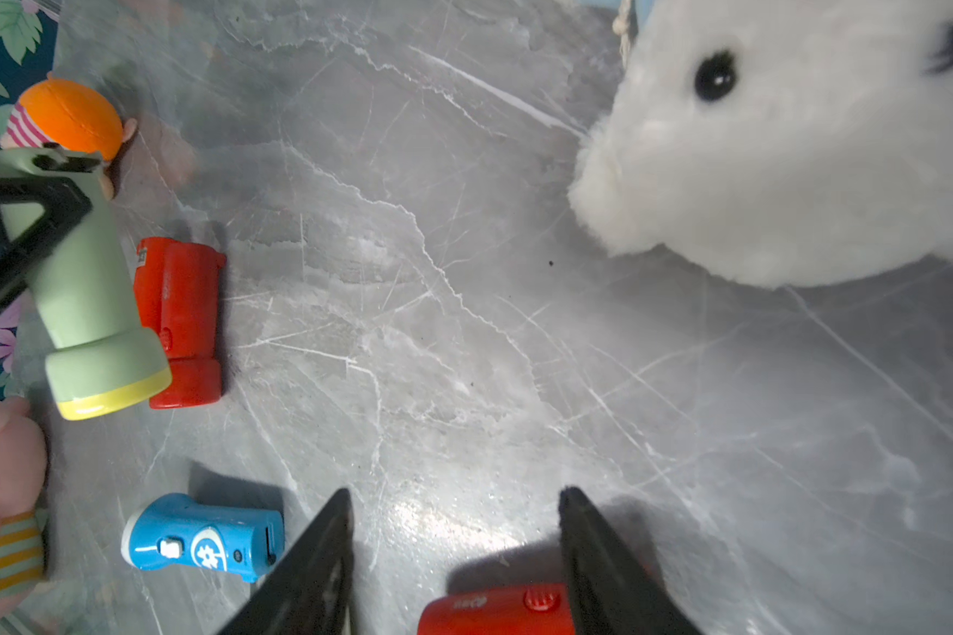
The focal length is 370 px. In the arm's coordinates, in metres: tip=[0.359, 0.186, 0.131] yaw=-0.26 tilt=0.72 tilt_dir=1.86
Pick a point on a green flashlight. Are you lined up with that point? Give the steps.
Green flashlight: at (83, 298)
Going straight down, the gripper lands at: (538, 427)
Gap right in the picture: about -0.191 m
Gap up in the picture: about 0.061 m
Picture right, in the arm's axes = (cos(yaw), sin(yaw)) = (cos(-0.26), sin(-0.26)) = (0.966, -0.257)
Picture up, in the arm's axes = (-sin(yaw), cos(yaw)) = (0.257, 0.966)
Move = gap right * picture right + gap up * picture up = -0.191 * (0.966, -0.257) + 0.061 * (0.257, 0.966) = (-0.169, 0.108) m
New position = tip + move = (0.359, 0.186) + (-0.169, 0.108) = (0.190, 0.294) m
Length of the move = sqrt((-0.169)^2 + 0.108^2) = 0.201 m
Lined up (within 0.02 m)? 0.201 >= 0.02, so no
